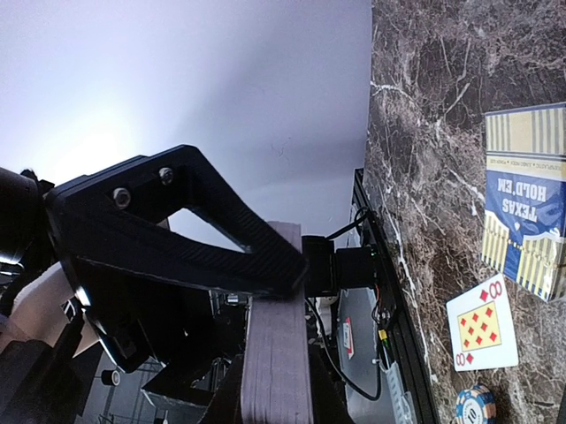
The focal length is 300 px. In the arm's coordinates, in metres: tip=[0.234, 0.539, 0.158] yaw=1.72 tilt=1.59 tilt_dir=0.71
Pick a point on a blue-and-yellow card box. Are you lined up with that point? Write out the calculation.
Blue-and-yellow card box: at (523, 242)
Spot straight below the gripper: (276, 366)
Gap right in the image: about 0.005 m
Gap up in the image: about -0.043 m, ignoring height (the point only appears above the landing spot because of the viewpoint)
Image right, in the arm's axes = (cos(yaw), sin(yaw)) = (cos(1.72), sin(1.72)) = (-0.149, 0.989)
Image up, in the arm's axes = (-sin(yaw), cos(yaw)) = (-0.989, -0.149)
Move = gap right * image right + gap up * image up = 0.005 * (-0.149, 0.989) + (-0.043) * (-0.989, -0.149) = (0.042, 0.011) m
Target = tip + move = (0.234, 0.539) + (0.042, 0.011) = (0.276, 0.550) m
Length of the move = sqrt(0.042^2 + 0.011^2) = 0.043 m
Lined up (within 0.02 m)? 0.043 >= 0.02, so no
